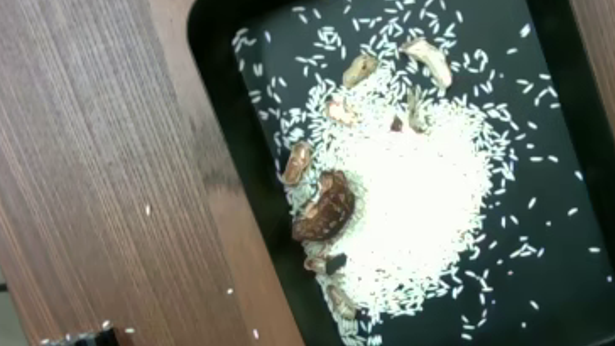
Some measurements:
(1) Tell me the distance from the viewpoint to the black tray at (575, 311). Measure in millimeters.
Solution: About 297 mm.
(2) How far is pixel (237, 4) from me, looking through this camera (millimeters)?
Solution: About 307 mm.
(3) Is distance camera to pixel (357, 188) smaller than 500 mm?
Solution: Yes.
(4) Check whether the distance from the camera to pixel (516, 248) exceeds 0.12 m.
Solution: Yes.
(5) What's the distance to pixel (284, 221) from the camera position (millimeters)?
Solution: About 319 mm.
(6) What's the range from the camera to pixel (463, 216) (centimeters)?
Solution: About 30.8 cm.
